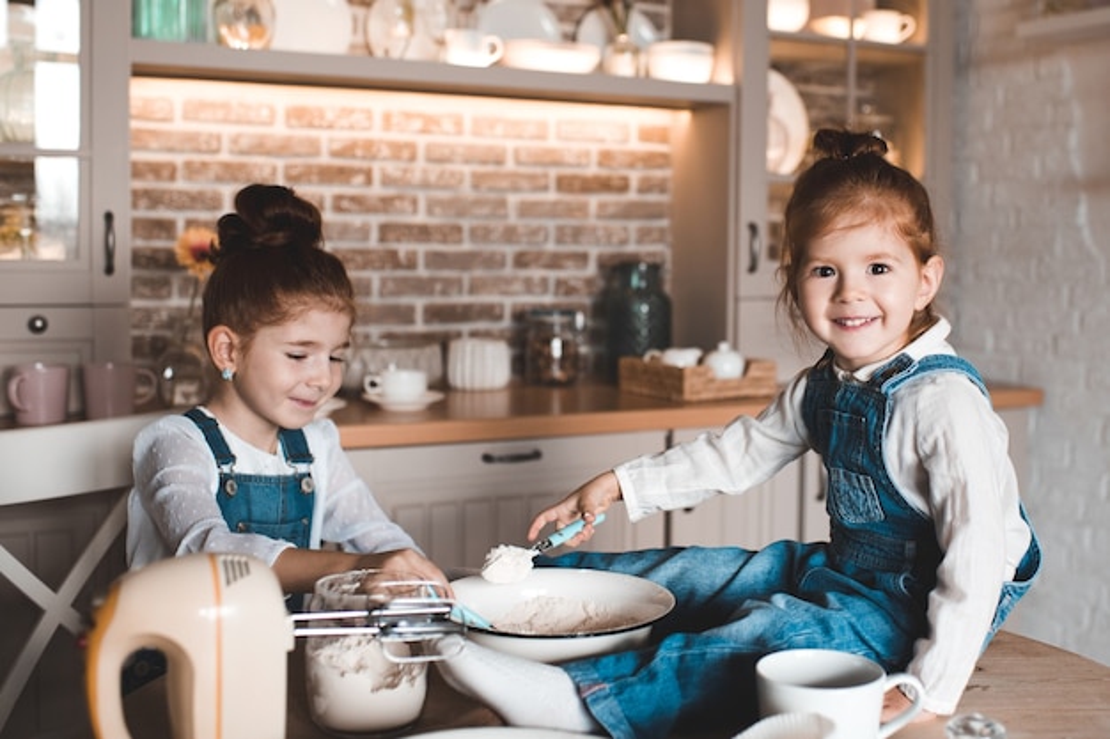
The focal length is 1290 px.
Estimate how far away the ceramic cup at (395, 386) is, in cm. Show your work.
Edges: (364, 379), (427, 389)
True span ≈ 14.9 cm
Apparent span = √((427 − 364)² + (389 − 379)²) = 64 px
Distance from the camera = focal length × true span / apparent span = 1290 × 14.9 / 64 = 300.3 cm
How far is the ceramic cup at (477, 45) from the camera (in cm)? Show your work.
Edges: (443, 46), (504, 50)
True span ≈ 15.1 cm
Apparent span = √((504 − 443)² + (50 − 46)²) = 61 px
Distance from the camera = focal length × true span / apparent span = 1290 × 15.1 / 61 = 319.3 cm
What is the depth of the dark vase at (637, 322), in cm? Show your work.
Edges: (634, 260), (639, 357)
True span ≈ 27.0 cm
Apparent span = √((639 − 634)² + (357 − 260)²) = 97 px
Distance from the camera = focal length × true span / apparent span = 1290 × 27.0 / 97 = 359.1 cm
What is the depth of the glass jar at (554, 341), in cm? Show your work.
Edges: (556, 307), (555, 385)
True span ≈ 21.1 cm
Apparent span = √((556 − 555)² + (385 − 307)²) = 78 px
Distance from the camera = focal length × true span / apparent span = 1290 × 21.1 / 78 = 349.0 cm
